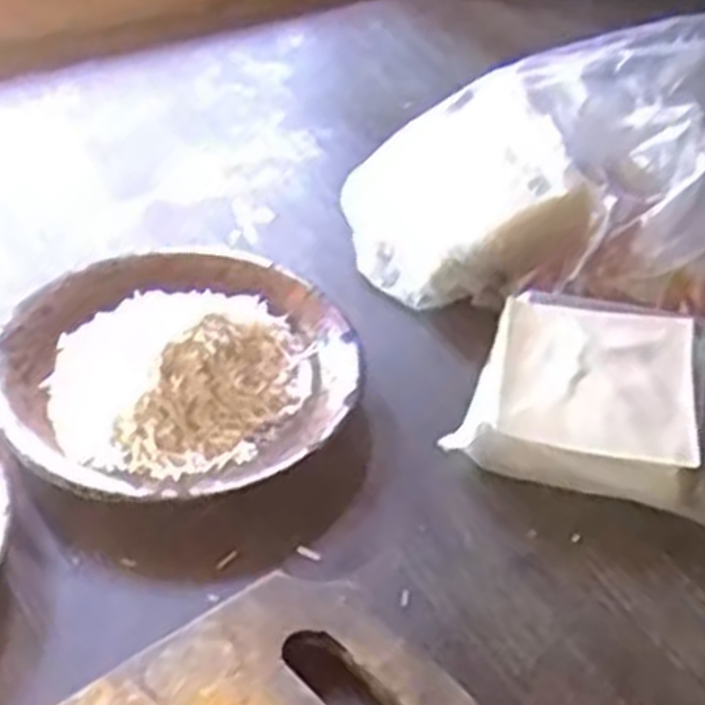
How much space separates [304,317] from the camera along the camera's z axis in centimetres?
63.7

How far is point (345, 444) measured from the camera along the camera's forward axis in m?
0.565

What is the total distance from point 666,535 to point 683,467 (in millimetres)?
34

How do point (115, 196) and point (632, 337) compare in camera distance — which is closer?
point (632, 337)

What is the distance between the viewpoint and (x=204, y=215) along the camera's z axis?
2.431 feet

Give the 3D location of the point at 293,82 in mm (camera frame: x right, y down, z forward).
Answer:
(-44, -206, 888)

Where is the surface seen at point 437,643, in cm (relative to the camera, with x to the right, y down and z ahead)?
(3.8, 12.8, 49.3)

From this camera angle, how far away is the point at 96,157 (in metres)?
0.784

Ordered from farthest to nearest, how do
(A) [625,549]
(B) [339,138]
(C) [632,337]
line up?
(B) [339,138] → (C) [632,337] → (A) [625,549]

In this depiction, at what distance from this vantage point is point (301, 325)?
2.083 ft

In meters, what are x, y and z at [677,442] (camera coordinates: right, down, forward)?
(0.160, 0.044, 0.552)

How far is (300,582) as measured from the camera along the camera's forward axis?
19.71 inches

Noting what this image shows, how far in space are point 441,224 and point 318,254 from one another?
8.5 centimetres

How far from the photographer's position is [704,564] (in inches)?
21.09

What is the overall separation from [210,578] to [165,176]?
1.129ft

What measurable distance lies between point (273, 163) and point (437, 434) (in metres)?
0.288

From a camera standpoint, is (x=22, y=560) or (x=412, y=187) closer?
(x=22, y=560)

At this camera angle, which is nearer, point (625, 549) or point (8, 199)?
point (625, 549)

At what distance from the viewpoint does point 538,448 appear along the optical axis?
0.547 meters

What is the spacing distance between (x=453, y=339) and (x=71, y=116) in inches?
13.22

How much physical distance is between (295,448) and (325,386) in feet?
0.166

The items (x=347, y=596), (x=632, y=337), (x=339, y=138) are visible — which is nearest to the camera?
(x=347, y=596)

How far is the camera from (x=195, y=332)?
57.3 centimetres
